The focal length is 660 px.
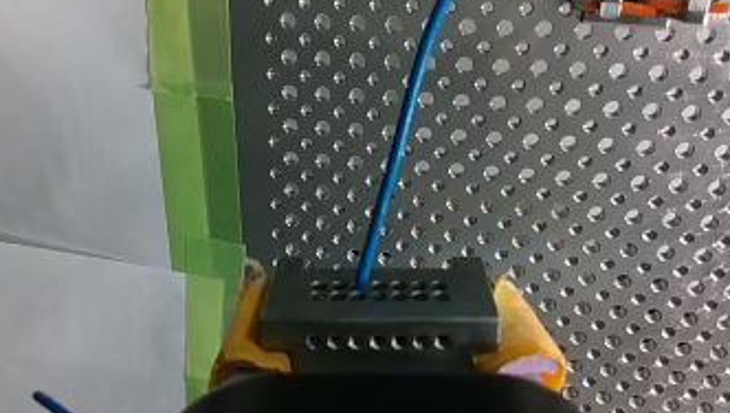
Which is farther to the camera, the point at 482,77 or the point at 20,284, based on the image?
the point at 20,284

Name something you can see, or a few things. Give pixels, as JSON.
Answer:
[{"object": "connector", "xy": [379, 302]}]

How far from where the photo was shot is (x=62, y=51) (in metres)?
0.403

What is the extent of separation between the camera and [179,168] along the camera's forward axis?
414 mm

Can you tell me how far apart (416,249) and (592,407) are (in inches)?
5.96

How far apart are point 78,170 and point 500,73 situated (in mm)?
271

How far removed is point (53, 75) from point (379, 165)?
0.208 meters

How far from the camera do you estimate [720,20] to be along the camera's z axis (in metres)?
0.335

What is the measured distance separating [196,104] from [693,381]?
34.3cm

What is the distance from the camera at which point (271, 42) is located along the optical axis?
0.379m

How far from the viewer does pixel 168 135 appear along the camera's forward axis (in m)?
0.408

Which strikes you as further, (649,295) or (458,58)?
(649,295)

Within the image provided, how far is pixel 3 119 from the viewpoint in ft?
1.404

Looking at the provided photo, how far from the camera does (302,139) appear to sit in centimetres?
39.4

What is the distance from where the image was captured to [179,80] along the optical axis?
15.55 inches

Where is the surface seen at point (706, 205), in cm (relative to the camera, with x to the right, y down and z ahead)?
(18.8, -0.1, 36.5)

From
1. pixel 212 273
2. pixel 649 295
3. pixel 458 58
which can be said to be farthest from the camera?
pixel 212 273

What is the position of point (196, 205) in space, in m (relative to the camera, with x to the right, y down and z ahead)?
(-0.107, -0.001, 0.420)
